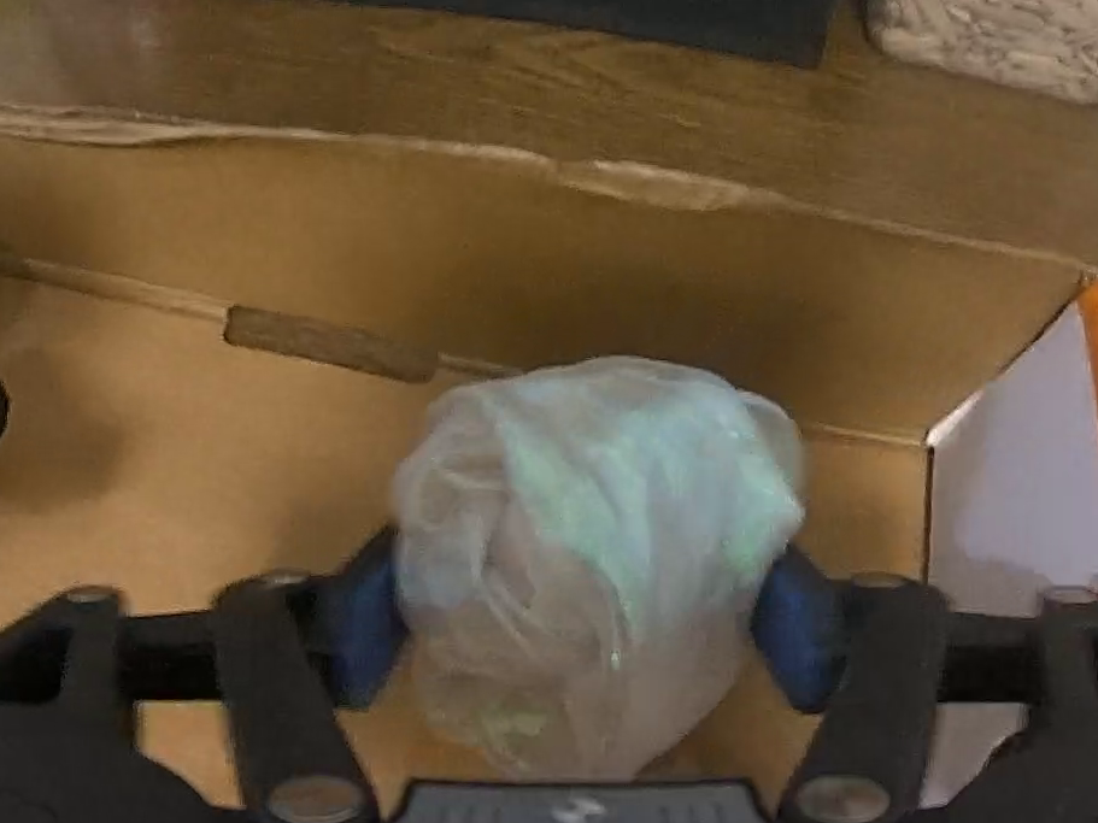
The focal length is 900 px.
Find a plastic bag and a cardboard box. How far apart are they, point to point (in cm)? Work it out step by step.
Plastic bag: at (597, 518), depth ≈ 10.9 cm
Cardboard box: at (966, 393), depth ≈ 18.4 cm
Offset in the image plane ≈ 8.2 cm
Depth offset = 18.4 - 10.9 = 7.5 cm
Distance = √(offset in the image plane² + depth offset²) = √(8.2² + 7.5²) = 11.1 cm
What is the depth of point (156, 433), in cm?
20.1
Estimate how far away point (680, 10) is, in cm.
29.0
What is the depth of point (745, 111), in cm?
28.0
